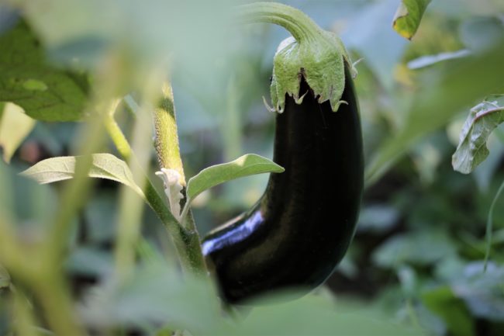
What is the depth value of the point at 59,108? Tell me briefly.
Close to 659 mm.
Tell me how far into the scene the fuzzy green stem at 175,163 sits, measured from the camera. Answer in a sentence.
The fuzzy green stem at 175,163 sits about 673 mm away.
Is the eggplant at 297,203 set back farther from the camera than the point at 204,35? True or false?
True
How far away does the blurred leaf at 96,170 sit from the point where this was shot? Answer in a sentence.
It's roughly 621 mm from the lens.
